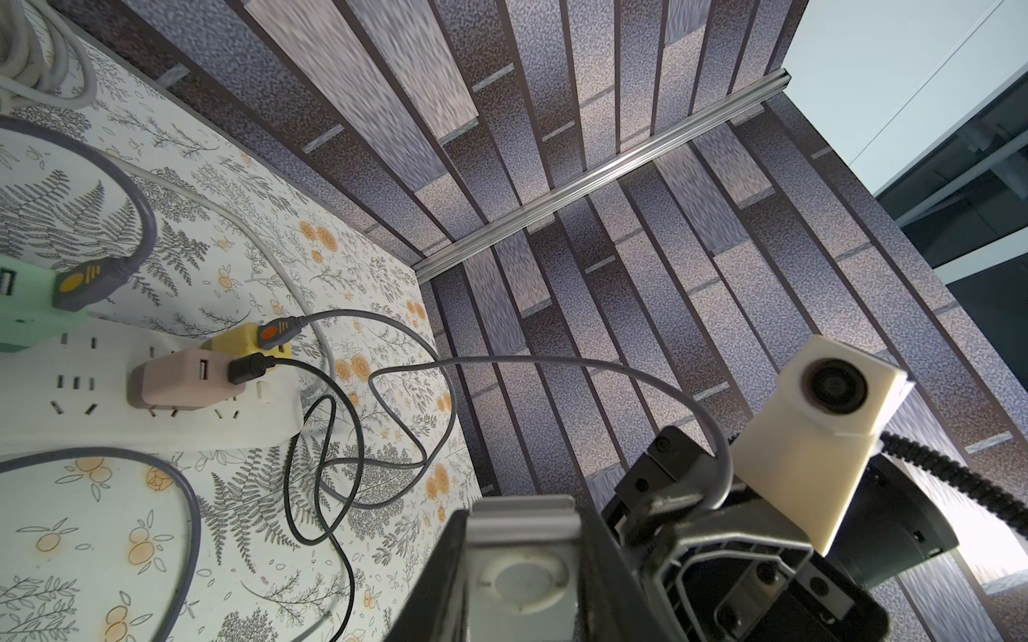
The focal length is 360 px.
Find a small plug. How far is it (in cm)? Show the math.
Pixel: (284, 328)
Edges: (257, 340), (301, 321)
Apparent span = √((301 − 257)² + (340 − 321)²) = 48 px
Physical span ≈ 3.8 cm
Distance = focal length × physical span ÷ apparent span = 360 × 3.8 ÷ 48 = 28.5 cm
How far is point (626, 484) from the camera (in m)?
0.202
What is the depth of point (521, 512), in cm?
8.5
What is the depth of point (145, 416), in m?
0.227
